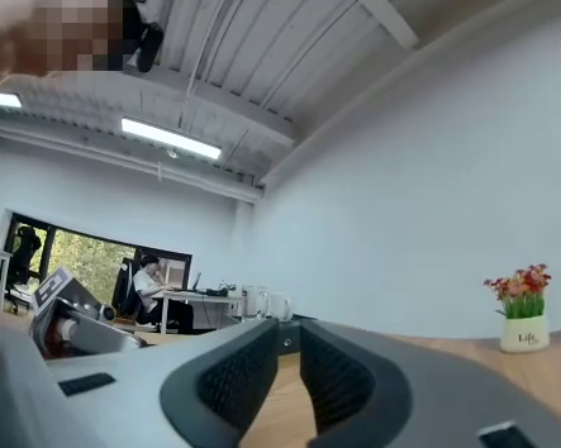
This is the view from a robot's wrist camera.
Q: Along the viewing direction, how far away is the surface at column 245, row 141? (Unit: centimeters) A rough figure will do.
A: 287 cm
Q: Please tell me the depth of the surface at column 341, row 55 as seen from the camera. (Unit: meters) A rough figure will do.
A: 1.47 m
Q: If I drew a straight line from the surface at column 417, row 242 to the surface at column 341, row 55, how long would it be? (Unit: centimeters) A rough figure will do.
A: 185 cm
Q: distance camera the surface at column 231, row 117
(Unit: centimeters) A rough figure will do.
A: 204 cm
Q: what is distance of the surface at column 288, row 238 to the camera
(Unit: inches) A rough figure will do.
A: 93 in
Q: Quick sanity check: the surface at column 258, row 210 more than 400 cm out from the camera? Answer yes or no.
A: no
